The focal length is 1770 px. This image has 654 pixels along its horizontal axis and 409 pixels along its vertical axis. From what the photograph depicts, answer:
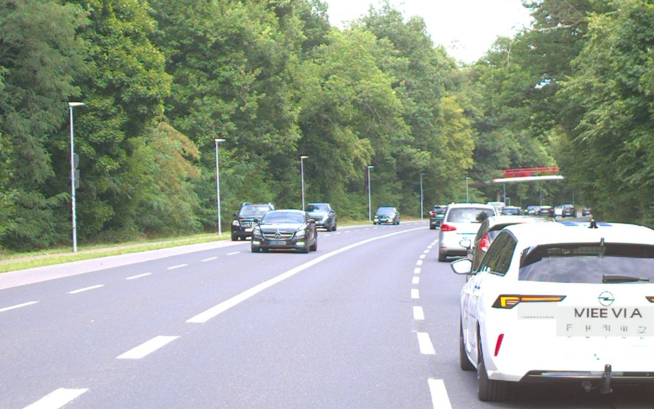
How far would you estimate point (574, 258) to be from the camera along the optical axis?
12.7 m

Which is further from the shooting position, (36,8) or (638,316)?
(36,8)

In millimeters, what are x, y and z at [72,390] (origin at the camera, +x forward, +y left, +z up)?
(14645, 2112, -1533)

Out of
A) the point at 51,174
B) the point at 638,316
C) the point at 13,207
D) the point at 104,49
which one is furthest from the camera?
the point at 104,49

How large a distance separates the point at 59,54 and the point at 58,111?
2.49 m

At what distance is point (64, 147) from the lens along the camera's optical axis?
73.3 meters

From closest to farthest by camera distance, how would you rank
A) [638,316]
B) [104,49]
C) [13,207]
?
[638,316]
[13,207]
[104,49]

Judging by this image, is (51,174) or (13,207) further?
(51,174)

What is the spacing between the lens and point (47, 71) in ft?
222

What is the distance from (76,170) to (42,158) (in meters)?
5.92

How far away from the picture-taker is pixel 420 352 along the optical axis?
61.8ft

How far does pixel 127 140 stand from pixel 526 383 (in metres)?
60.4

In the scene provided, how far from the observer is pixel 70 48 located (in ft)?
214

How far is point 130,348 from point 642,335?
7.78m

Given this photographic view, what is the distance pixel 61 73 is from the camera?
6593cm

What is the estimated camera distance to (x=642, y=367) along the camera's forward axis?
12.4 meters

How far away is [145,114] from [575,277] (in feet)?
203

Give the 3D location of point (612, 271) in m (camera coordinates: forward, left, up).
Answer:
(12.72, -2.04, -0.48)

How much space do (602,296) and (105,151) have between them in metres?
60.0

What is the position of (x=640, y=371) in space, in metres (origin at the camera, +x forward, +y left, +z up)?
(12.40, -2.19, -1.16)

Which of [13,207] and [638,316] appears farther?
[13,207]

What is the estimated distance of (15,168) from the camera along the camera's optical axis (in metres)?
63.6

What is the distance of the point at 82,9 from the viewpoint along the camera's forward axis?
63896mm
